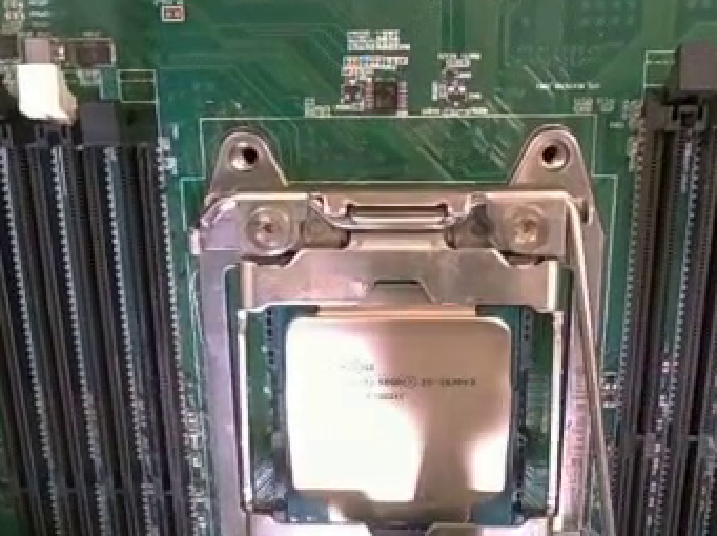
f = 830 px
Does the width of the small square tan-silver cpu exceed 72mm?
no

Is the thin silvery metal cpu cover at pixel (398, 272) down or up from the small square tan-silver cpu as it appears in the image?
up

